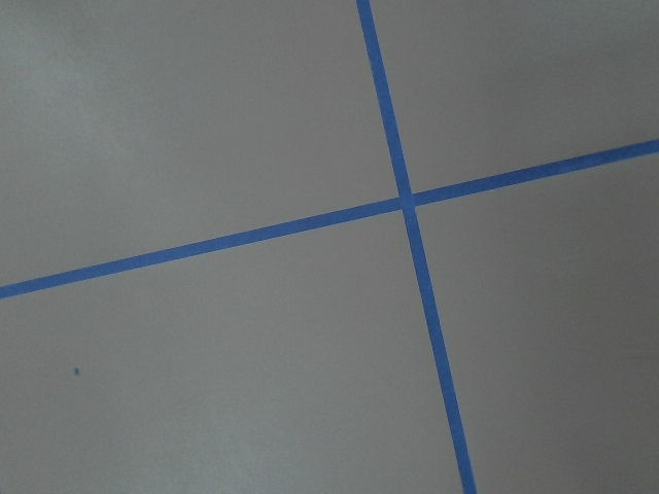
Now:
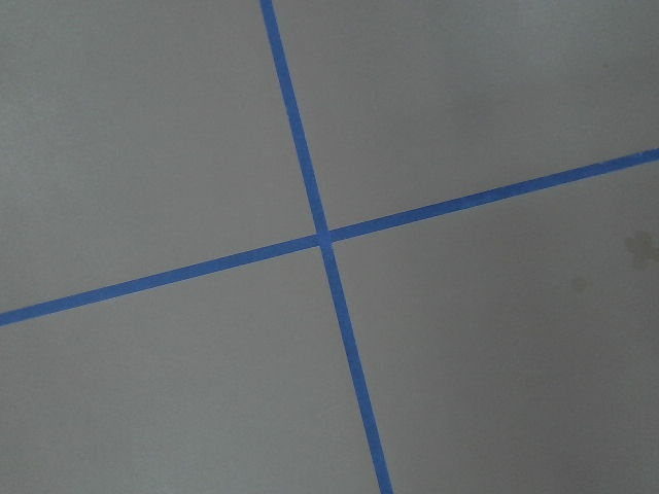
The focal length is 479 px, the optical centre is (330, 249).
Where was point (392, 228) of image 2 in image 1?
[480, 193]
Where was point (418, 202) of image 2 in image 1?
[510, 165]
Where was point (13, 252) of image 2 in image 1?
[97, 209]
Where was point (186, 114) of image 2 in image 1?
[267, 70]
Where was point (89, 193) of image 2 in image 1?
[169, 151]
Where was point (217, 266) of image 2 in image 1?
[296, 227]
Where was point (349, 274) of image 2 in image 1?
[432, 240]
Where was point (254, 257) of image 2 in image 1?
[334, 220]
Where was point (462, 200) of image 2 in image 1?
[559, 164]
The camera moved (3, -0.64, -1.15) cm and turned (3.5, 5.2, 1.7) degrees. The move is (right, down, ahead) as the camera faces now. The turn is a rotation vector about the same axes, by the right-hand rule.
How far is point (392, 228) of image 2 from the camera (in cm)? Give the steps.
Match in image 1: (480, 193)
Lens distortion: small
Corrected for the turn = (480, 193) rotated by (-3.5, -5.2, -1.7) degrees = (432, 220)
Shift in x = 432 - 392 = 40 px
Pixels from centre = 432 - 330 = 102 px
Depth = (focal length * move right - pixels from centre * move ahead) / shift = (479 * 3 - 102 * (-1.15)) / 40 = (1437 - (-117.3)) / 40 = 1554.3 / 40 = 38.9 cm
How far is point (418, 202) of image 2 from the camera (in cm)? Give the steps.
Match in image 1: (510, 165)
Lens distortion: small
Corrected for the turn = (510, 165) rotated by (-3.5, -5.2, -1.7) degrees = (459, 192)
Shift in x = 459 - 418 = 41 px
Pixels from centre = 459 - 330 = 129 px
Depth = (focal length * move right - pixels from centre * move ahead) / shift = (479 * 3 - 129 * (-1.15)) / 41 = (1437 - (-148.35)) / 41 = 1585.35 / 41 = 38.7 cm
